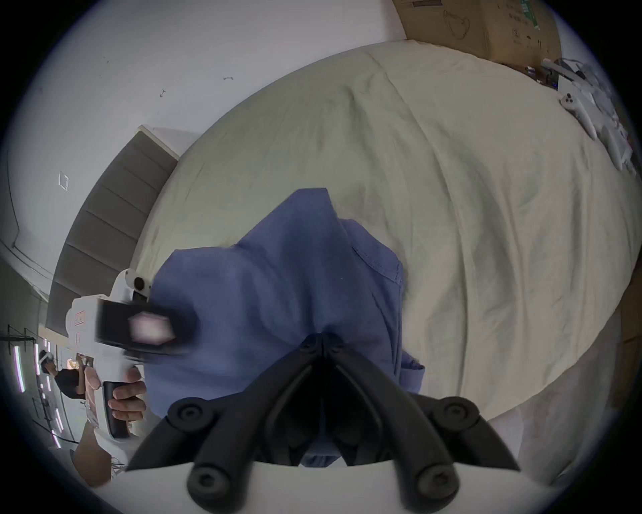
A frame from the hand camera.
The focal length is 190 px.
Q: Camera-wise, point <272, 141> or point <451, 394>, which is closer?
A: point <451, 394>
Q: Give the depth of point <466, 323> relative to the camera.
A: approx. 3.5 inches
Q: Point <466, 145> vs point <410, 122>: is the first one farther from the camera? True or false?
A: false
